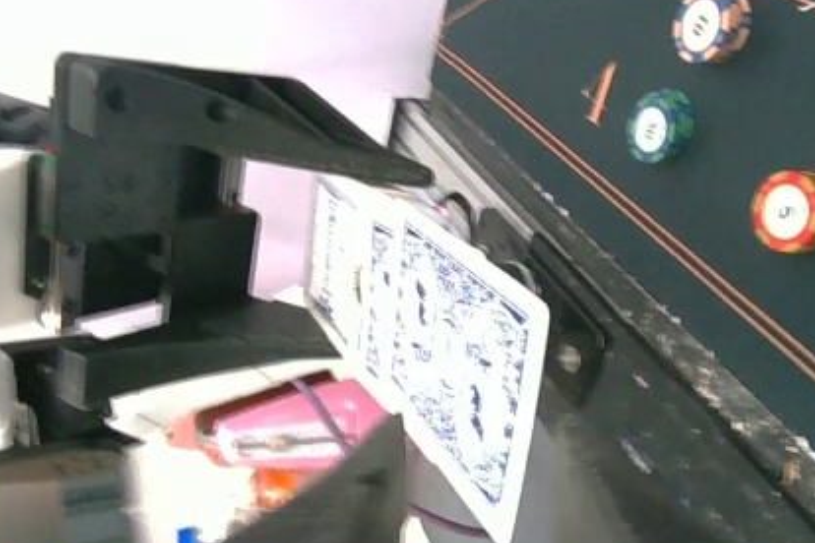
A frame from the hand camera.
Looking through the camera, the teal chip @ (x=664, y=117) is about 18 inches away.
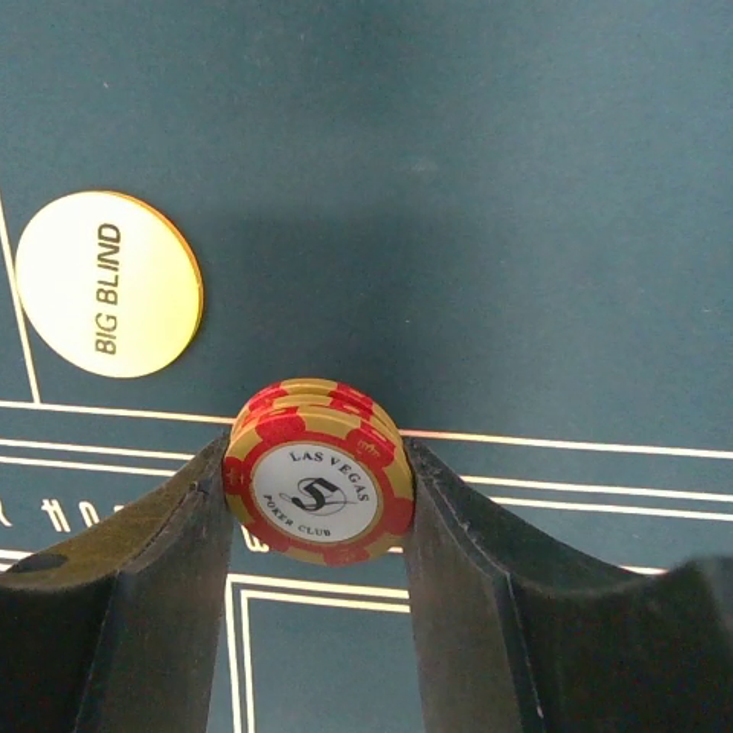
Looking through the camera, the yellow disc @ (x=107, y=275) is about 6 inches away.
